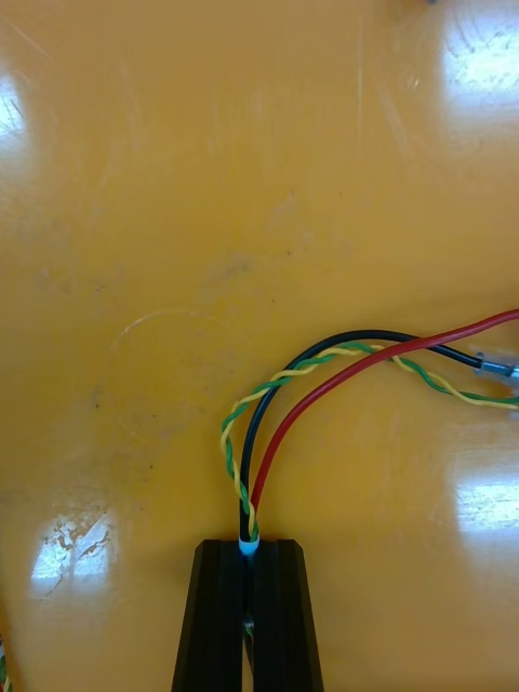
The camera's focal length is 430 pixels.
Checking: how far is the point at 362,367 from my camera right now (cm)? 8
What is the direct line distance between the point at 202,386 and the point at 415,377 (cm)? 4
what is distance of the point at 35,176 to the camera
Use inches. 3
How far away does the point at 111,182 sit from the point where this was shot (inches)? 3
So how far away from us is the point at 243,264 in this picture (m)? 0.08
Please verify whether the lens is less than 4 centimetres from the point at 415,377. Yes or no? No
